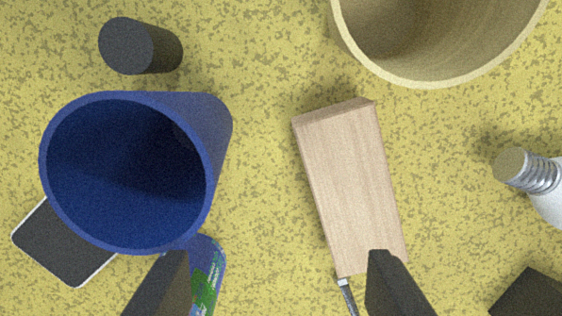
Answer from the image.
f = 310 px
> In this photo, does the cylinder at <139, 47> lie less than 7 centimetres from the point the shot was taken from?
No
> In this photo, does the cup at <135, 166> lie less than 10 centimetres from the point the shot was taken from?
No
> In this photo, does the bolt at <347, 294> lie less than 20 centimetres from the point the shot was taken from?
No
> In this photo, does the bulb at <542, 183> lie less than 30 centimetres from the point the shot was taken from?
Yes
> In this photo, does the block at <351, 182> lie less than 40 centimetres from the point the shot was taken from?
Yes
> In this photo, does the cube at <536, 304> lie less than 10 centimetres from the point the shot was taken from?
No
